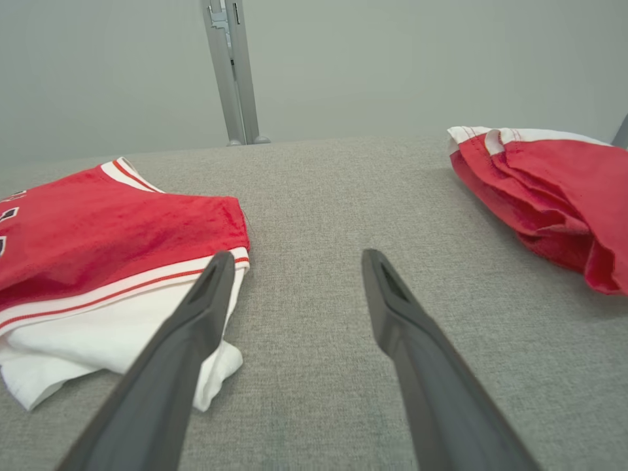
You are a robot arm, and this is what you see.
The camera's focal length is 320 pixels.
- pixel [625, 110] behind pixel [601, 210] (depth): 56.0 cm
- depth at pixel [611, 403]: 15.8 cm
- d(pixel [611, 403], pixel [601, 210]): 10.6 cm
